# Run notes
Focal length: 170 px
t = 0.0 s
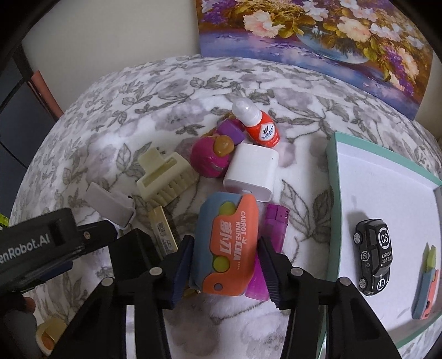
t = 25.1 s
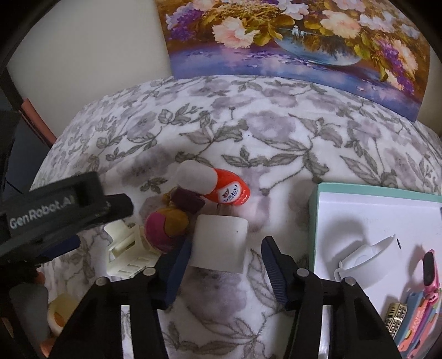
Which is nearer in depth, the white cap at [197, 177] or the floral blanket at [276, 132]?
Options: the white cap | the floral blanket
the white cap
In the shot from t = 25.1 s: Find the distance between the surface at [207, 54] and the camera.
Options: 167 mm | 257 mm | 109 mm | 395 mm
257 mm
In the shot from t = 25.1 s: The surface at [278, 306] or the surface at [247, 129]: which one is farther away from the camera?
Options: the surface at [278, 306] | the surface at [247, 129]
the surface at [247, 129]
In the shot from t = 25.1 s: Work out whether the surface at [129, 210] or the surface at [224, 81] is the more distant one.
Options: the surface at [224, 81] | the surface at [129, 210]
the surface at [224, 81]
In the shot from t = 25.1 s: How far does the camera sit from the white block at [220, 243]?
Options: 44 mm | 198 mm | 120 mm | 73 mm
120 mm
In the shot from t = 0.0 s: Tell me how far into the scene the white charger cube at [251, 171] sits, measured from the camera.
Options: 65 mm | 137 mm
137 mm
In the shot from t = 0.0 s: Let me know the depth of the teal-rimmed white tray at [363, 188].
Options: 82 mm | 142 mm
142 mm
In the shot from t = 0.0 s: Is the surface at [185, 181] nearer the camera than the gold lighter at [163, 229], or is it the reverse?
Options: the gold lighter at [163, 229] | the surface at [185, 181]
the gold lighter at [163, 229]
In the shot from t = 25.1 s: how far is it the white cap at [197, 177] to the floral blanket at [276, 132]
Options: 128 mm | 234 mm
128 mm
